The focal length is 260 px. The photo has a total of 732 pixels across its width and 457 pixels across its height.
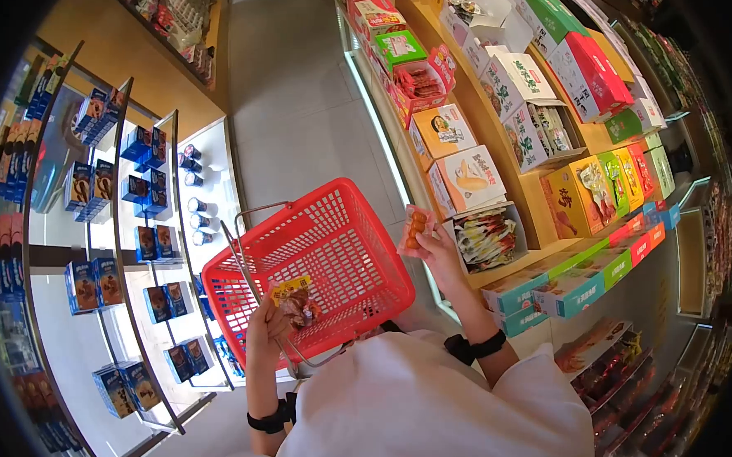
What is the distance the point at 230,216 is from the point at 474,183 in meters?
1.981

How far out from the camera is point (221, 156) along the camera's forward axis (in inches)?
71.87

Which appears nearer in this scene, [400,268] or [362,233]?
[400,268]

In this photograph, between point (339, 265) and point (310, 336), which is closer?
point (310, 336)

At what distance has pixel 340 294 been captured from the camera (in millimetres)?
777

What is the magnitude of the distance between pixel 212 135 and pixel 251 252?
4.917ft

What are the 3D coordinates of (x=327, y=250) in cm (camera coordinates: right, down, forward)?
(-12.1, 7.0, 80.4)

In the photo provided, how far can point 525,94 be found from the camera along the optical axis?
20.30 inches

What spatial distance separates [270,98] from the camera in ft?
4.973

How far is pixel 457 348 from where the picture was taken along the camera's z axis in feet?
1.328

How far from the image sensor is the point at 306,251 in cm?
78.9

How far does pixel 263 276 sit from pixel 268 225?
30.4cm

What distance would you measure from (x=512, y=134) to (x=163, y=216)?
6.528 ft

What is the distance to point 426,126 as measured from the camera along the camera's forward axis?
0.713 meters

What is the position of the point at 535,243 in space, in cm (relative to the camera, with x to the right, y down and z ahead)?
(51.5, 4.1, 64.8)

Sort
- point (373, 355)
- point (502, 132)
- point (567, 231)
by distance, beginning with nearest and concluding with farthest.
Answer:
1. point (373, 355)
2. point (567, 231)
3. point (502, 132)

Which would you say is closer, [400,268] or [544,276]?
[400,268]

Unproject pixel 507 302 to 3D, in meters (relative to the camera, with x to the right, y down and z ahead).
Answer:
(0.399, 0.205, 0.615)

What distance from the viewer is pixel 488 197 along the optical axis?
0.656 metres

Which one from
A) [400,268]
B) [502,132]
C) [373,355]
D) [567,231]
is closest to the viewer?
[373,355]

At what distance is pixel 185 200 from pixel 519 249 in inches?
66.83

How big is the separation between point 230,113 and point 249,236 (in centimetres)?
148.1

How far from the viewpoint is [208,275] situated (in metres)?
0.559
